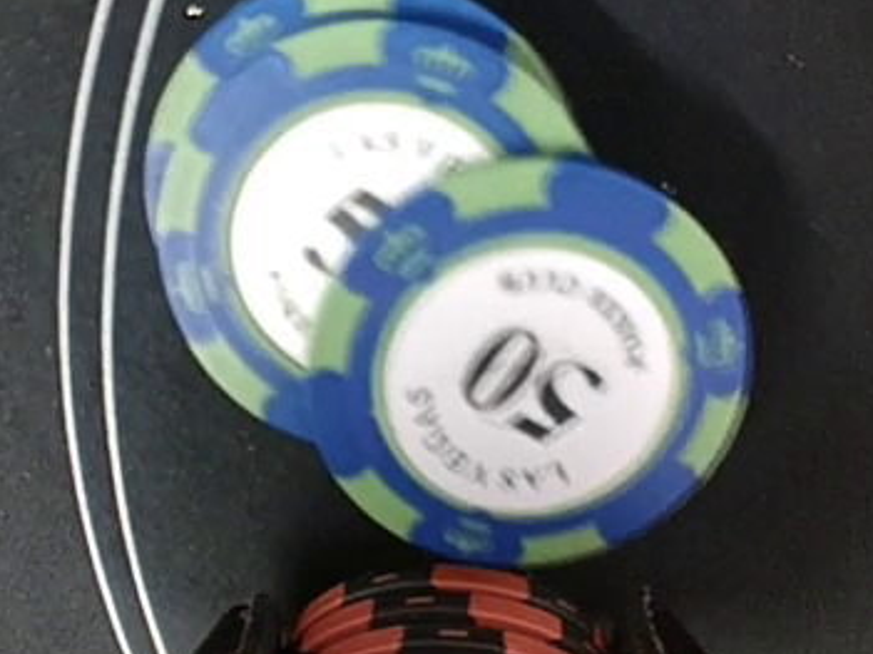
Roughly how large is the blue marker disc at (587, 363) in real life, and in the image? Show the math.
True size ≈ 3.9 cm
Opposite edges: (312, 363), (749, 363)
Size in pixels = 749 - 312 = 437 px
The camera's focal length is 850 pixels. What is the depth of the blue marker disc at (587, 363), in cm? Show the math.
Distance = focal length · true size / size in pixels = 850 · 3.9 / 437 = 7.6 cm
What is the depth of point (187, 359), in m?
0.094
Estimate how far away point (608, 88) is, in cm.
8.7
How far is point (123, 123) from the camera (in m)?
0.088
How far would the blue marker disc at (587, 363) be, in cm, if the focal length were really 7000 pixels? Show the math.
Distance = focal length · true size / size in pixels = 7000 · 3.9 / 437 = 62.5 cm
